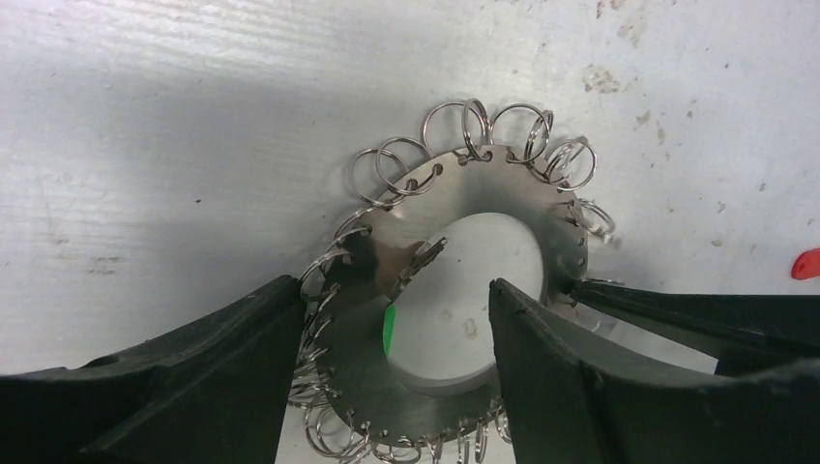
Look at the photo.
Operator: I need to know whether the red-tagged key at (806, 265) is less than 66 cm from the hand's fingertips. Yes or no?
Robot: Yes.
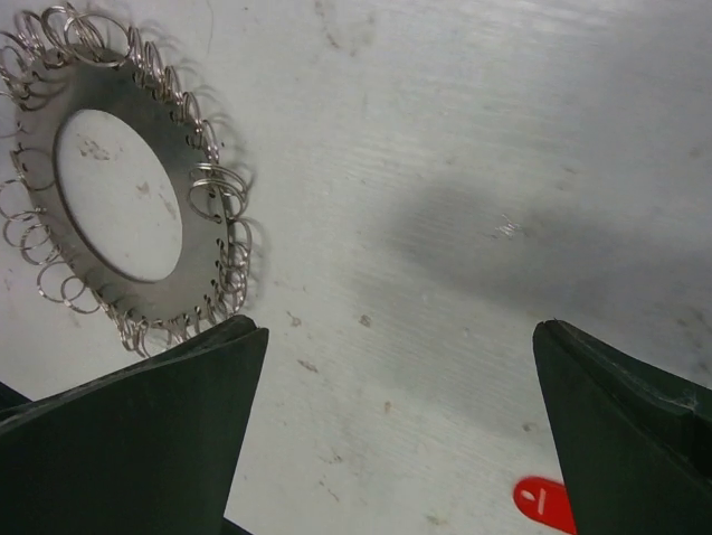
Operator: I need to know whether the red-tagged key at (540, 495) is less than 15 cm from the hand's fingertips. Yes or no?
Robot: Yes.
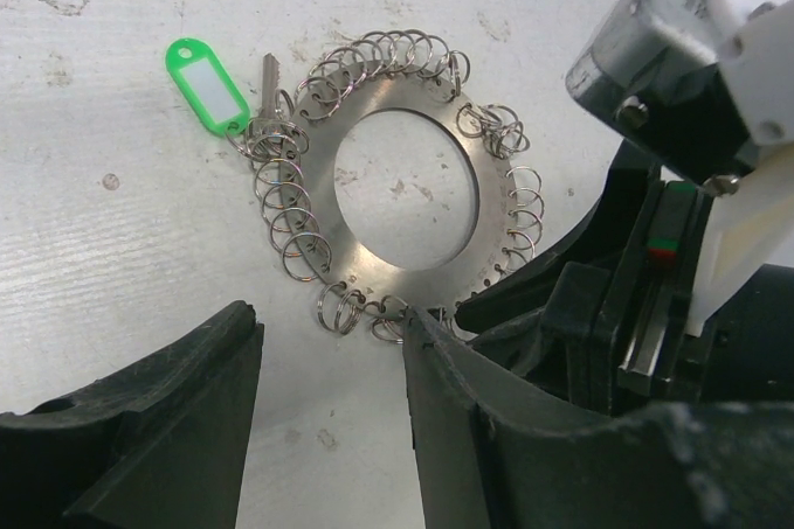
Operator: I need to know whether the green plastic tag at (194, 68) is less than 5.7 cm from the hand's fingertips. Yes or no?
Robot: No.
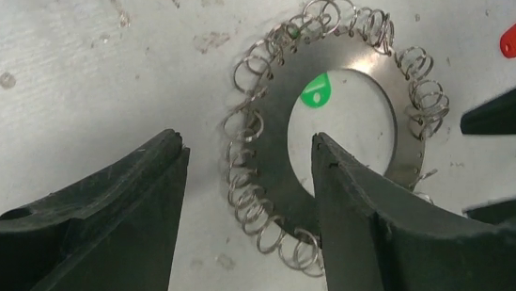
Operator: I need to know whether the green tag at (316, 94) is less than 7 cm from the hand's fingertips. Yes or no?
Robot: No.
